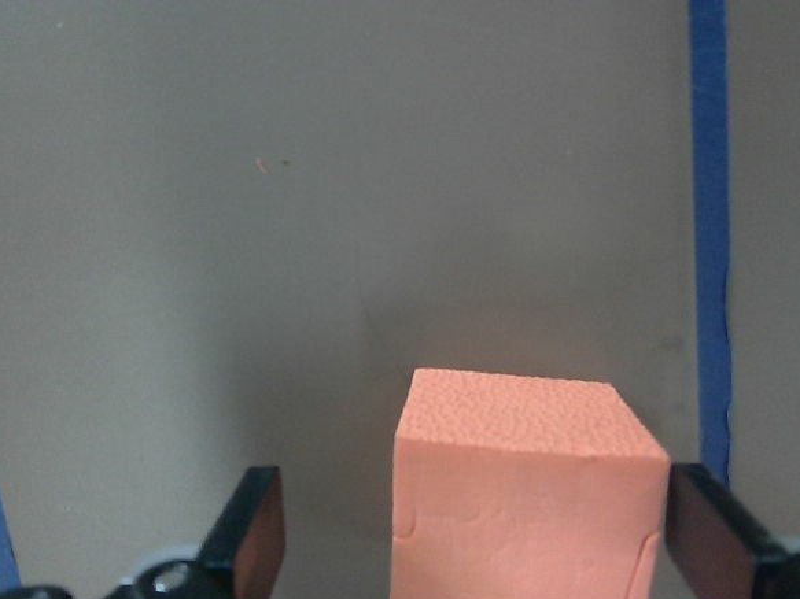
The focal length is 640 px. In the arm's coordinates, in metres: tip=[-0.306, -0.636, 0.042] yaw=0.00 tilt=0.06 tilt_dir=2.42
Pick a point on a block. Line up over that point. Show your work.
Block: pixel (526, 535)
Going straight down, the gripper lands at: (473, 482)
Gap right in the image ≈ 0.012 m
Gap up in the image ≈ -0.004 m
Image right, in the arm's axes = (cos(yaw), sin(yaw)) = (cos(0.00), sin(0.00)) = (1.000, 0.000)
Image up, in the arm's axes = (-sin(yaw), cos(yaw)) = (0.000, 1.000)
Move = gap right × image right + gap up × image up = 0.012 × (1.000, 0.000) + (-0.004) × (0.000, 1.000) = (0.012, -0.004) m
Target = tip + move = (-0.306, -0.636) + (0.012, -0.004) = (-0.294, -0.640) m
Length of the move = √(0.012² + (-0.004)²) = 0.013 m
Lined up before the move (within 0.02 m)? 0.013 < 0.02, so yes
